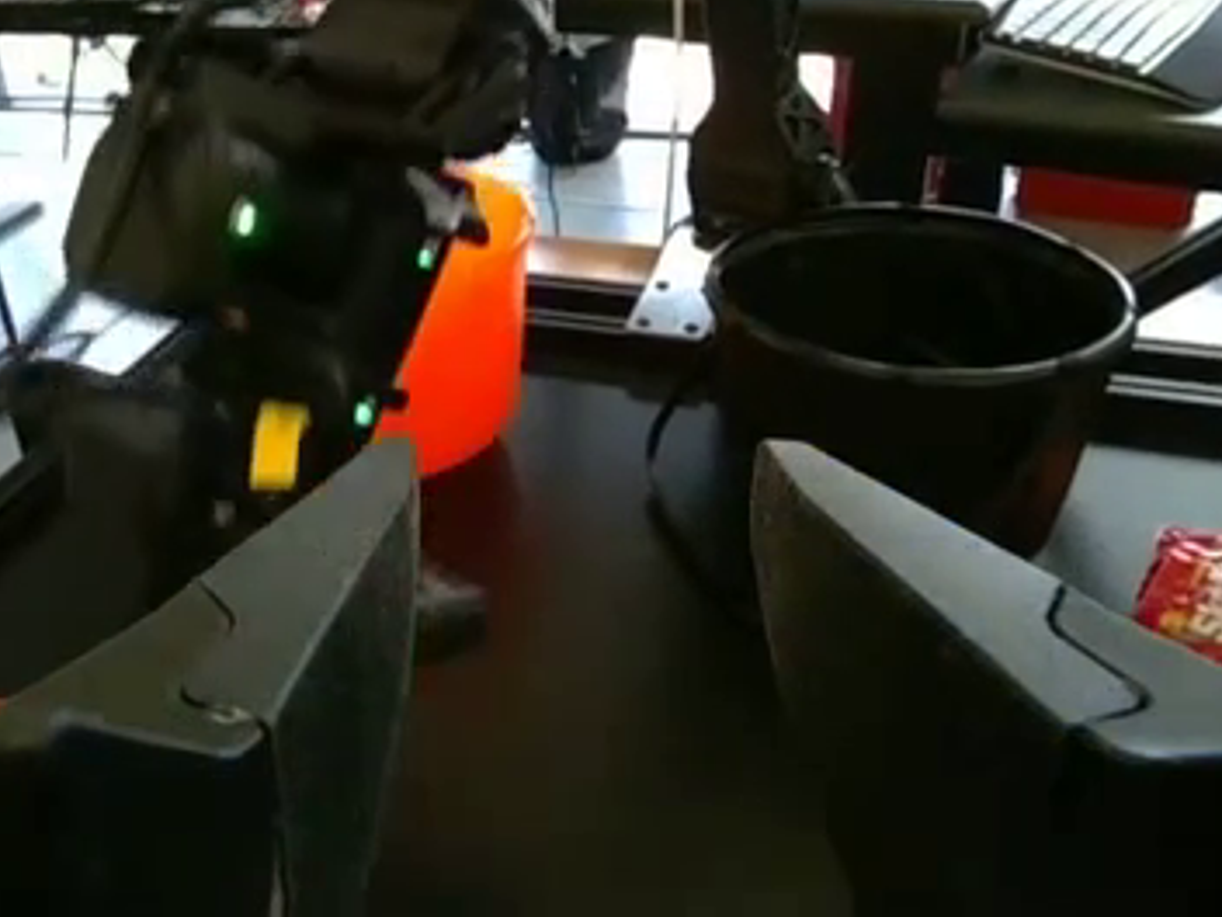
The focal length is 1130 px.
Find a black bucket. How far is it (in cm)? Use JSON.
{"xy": [918, 324], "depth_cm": 57.8}
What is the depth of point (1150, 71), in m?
0.890
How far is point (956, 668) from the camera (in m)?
0.065
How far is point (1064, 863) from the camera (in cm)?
5.5
